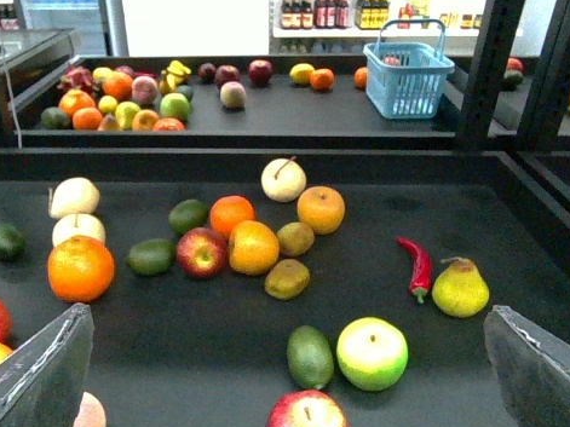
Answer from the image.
Query: Relative to the camera, is the yellow pear at (460, 288) nearer than the point at (362, 244)? Yes or no?
Result: yes
Query: How far is the red chilli at (416, 267) from me, looking through this camera, in inches? Answer in a sentence.
Result: The red chilli at (416, 267) sits about 31.0 inches away.
Query: Is the distance from the camera to the point at (408, 50) greater than the distance to the point at (295, 191)? Yes or no?
Result: yes
Query: What's the range from the camera to the point at (523, 351), in inches? Tell me briefly.
Result: Estimated at 3.6 inches.
Query: I'm trying to figure out if the point at (178, 82) or the point at (346, 238) is closer to the camera. Which? Answer in a sentence.
Result: The point at (346, 238) is nearer the lens.
Query: What's the depth of the point at (3, 96) in this frame, in inches? Tell me briefly.
Result: Maybe 39.8 inches.
